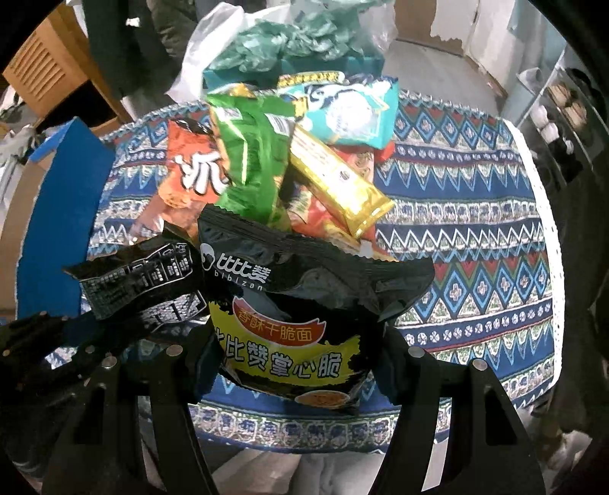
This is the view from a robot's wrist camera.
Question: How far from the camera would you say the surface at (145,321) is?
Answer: ~13.6 centimeters

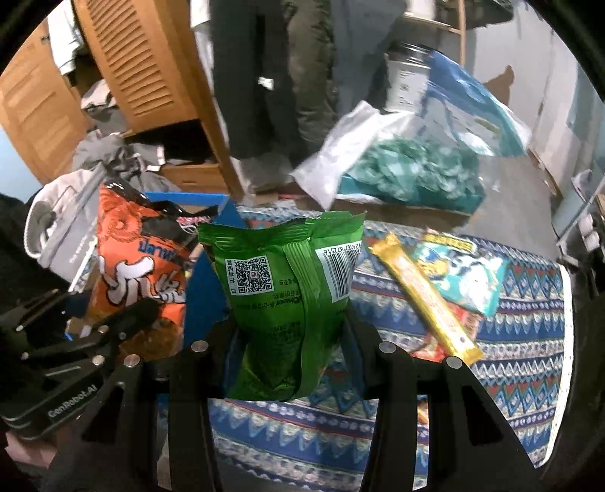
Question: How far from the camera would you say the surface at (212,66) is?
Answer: ~42.9 centimeters

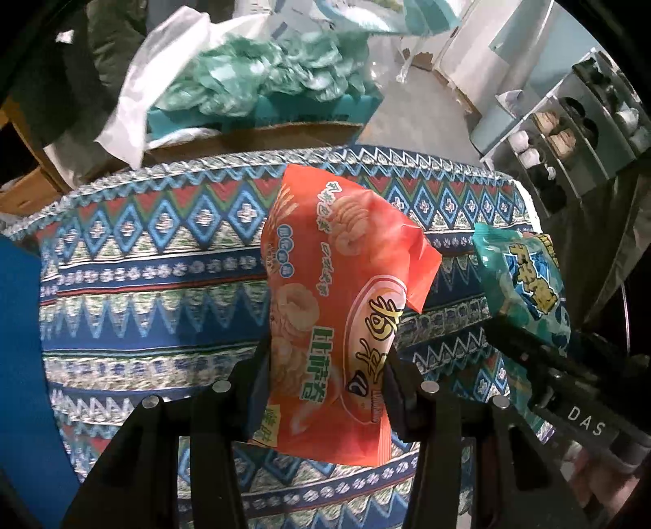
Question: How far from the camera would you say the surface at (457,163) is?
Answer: ~26.2 centimeters

